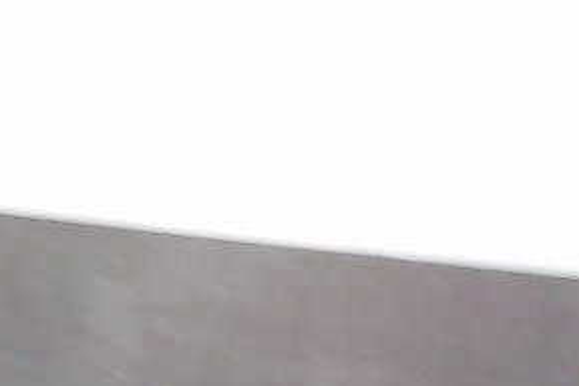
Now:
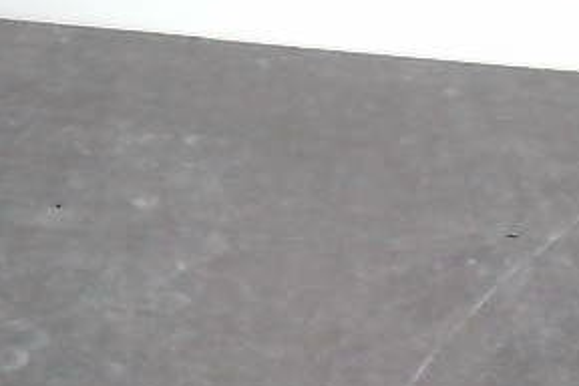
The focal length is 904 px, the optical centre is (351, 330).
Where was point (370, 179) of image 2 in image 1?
out of view
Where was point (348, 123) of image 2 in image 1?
[513, 357]
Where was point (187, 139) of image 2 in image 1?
[375, 375]
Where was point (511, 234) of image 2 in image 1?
out of view
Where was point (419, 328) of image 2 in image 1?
out of view
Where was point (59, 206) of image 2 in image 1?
out of view
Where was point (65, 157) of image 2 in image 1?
out of view
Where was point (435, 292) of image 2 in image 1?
out of view
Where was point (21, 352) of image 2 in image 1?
out of view
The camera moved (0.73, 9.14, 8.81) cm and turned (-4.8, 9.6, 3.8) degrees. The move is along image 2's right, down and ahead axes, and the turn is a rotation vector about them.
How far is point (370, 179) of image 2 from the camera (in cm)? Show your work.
In image 1: out of view, so can't triangulate
Depth ≈ 50.6 cm
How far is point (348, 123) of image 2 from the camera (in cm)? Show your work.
In image 1: (513, 357)
Lens distortion: small
Corrected for the turn = (513, 357) rotated by (4.8, -9.6, -3.8) degrees = (359, 276)
Disparity in y = 276 - 123 = 153 px
Pixels from centre = 276 - 330 = -54 px
Depth = (focal length · move down - pixels from centre · move ahead) / disparity = (904 · 9.14 - (-54) · 8.81) / 153 = (8262.56 - (-475.74)) / 153 = 8738.3 / 153 = 57.1 cm
